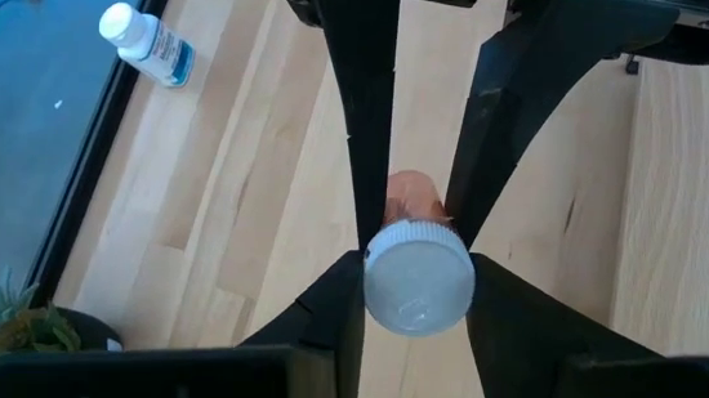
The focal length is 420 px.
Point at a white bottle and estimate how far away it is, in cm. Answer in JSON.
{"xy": [152, 48], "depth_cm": 41.6}
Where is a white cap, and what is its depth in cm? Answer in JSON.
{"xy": [419, 277], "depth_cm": 9.7}
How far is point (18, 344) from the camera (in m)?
0.31
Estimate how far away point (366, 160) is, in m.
0.11
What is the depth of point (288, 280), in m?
0.37
